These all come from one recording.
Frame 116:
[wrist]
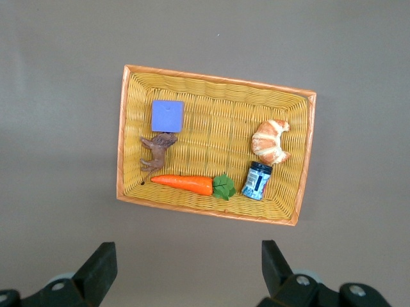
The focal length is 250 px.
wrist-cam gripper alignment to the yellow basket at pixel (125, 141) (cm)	15.4 left and 4.6 up
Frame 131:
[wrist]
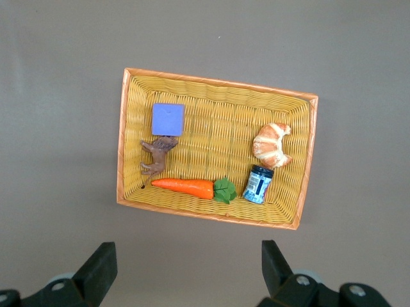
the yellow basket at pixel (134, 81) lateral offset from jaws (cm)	12.9 left
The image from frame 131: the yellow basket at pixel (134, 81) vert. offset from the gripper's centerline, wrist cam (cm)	16.8 up
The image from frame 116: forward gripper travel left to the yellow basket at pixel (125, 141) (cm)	35.7
